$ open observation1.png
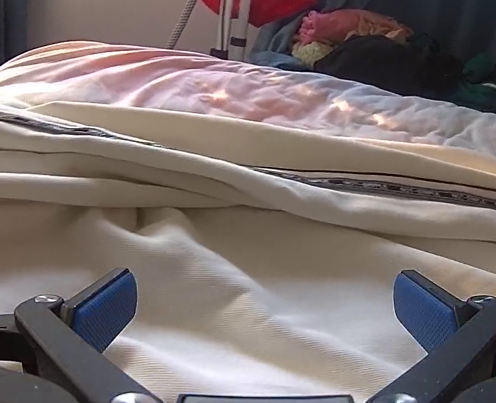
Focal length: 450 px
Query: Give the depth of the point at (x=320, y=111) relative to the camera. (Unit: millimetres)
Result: Approx. 606 mm.
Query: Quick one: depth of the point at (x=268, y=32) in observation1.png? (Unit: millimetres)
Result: Approx. 1447 mm.
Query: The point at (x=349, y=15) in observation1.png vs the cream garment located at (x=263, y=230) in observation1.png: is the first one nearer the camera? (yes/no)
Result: No.
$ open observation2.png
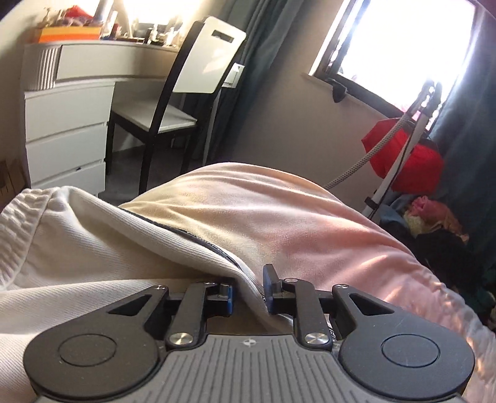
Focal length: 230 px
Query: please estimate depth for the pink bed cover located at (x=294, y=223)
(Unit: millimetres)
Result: Approx. 249 mm.
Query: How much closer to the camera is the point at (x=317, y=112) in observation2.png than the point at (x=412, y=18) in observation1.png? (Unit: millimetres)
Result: 289 mm.
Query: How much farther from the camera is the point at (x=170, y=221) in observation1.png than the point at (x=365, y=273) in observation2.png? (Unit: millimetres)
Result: 81 mm.
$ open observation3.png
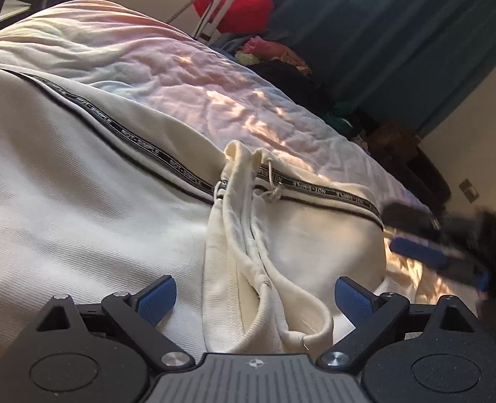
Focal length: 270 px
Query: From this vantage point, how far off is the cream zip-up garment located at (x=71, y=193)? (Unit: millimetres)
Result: Approx. 161 mm.
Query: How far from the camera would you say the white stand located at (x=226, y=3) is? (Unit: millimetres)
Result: Approx. 979 mm.
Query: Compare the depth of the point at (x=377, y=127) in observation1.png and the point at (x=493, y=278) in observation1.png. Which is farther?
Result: The point at (x=377, y=127) in observation1.png.
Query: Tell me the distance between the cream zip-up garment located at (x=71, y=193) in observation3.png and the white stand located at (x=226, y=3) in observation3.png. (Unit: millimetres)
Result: Approx. 1199 mm.
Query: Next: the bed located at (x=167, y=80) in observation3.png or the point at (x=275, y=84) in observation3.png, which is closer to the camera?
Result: The bed located at (x=167, y=80) in observation3.png.
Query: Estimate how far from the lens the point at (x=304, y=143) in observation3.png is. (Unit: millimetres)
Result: Approx. 544 mm.
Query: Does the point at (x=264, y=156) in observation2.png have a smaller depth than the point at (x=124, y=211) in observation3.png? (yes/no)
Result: No.
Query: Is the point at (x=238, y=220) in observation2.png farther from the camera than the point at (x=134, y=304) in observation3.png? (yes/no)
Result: Yes.
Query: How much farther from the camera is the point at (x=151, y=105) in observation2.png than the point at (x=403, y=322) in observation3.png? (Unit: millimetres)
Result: 968 mm.
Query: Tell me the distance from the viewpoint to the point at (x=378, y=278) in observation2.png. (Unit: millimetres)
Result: Approx. 232 mm.
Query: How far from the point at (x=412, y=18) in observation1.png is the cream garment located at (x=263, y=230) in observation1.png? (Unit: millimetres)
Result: Approx. 1525 mm.
